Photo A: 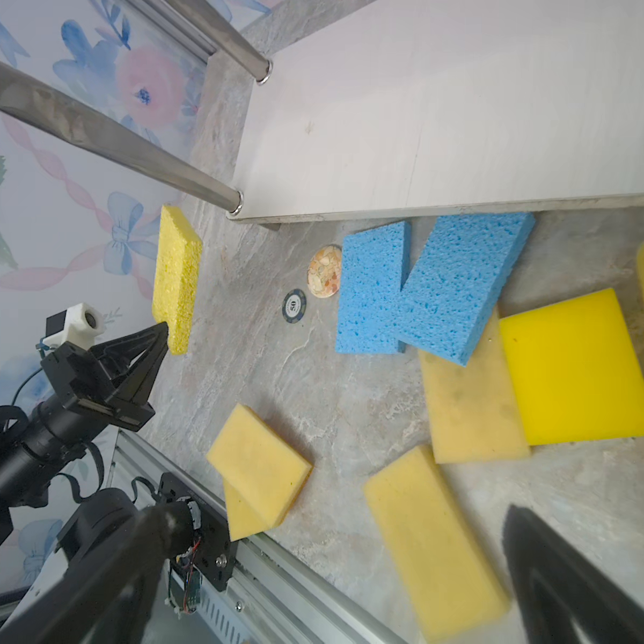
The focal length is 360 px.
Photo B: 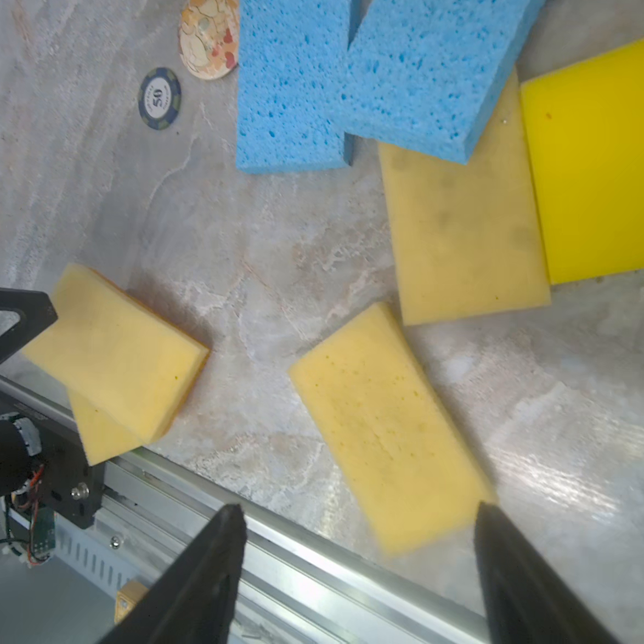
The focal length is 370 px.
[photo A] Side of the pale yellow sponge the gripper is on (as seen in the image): left
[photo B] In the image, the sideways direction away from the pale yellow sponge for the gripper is left.
